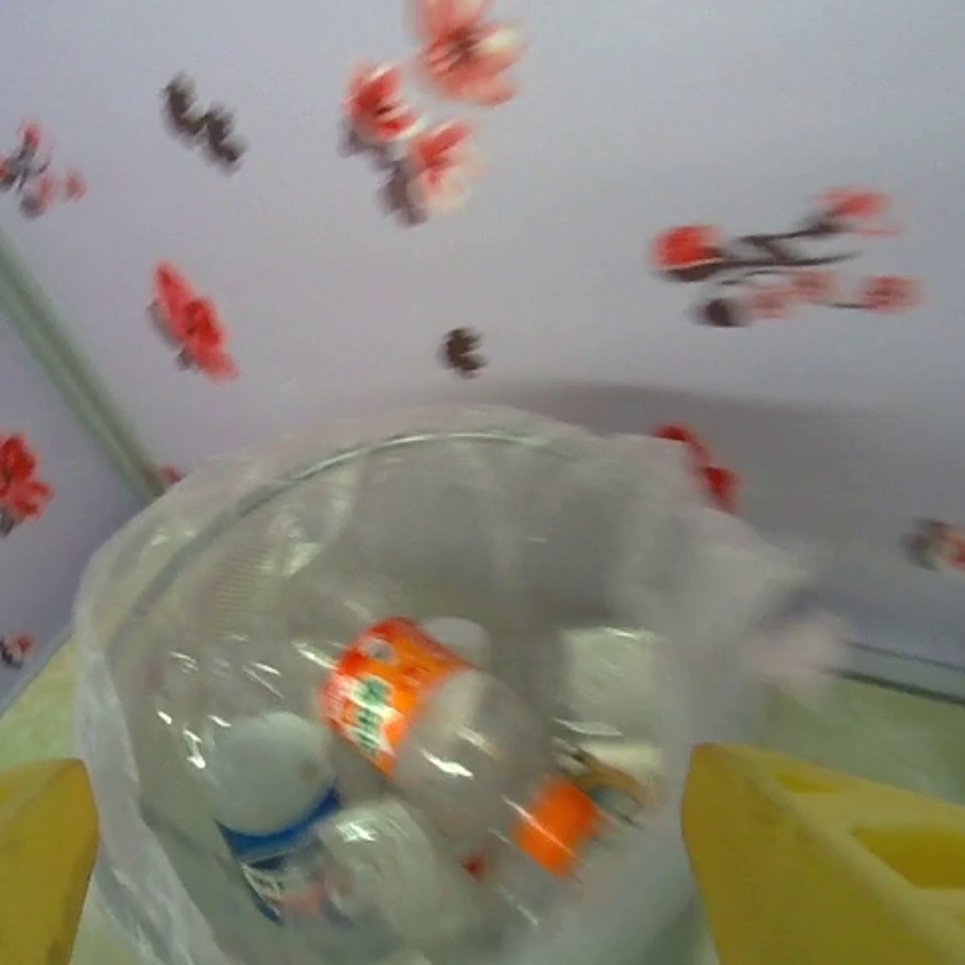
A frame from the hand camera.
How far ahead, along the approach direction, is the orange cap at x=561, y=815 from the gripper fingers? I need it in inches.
Approximately 5.5 in
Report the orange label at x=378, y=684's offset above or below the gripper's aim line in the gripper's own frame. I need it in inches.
5.3 in down
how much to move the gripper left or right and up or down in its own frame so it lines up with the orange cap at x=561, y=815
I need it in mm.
67 mm right, 158 mm down
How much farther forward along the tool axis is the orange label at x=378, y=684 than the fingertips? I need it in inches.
Approximately 7.2 in
